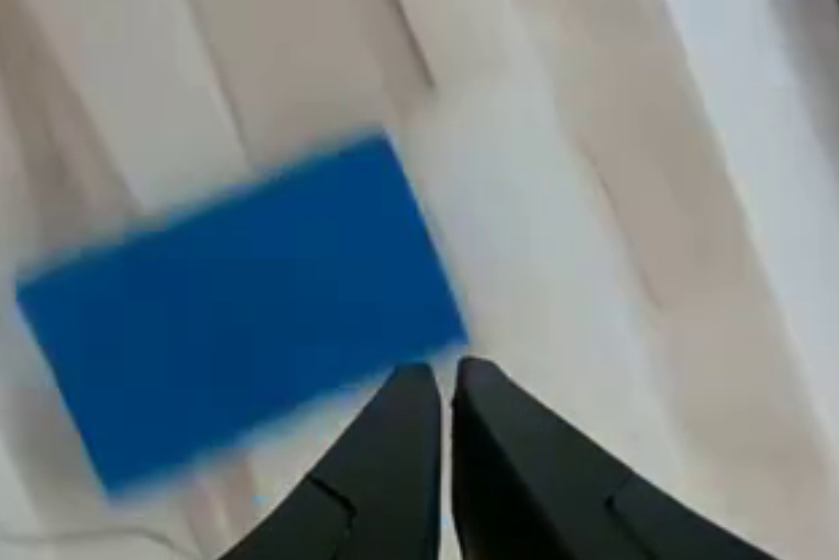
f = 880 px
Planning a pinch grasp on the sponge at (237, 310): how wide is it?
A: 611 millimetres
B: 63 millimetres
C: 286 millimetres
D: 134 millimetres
B
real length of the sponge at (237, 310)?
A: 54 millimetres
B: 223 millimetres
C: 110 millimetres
C
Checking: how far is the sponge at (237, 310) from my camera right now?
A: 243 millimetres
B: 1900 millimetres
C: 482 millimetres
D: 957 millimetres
A
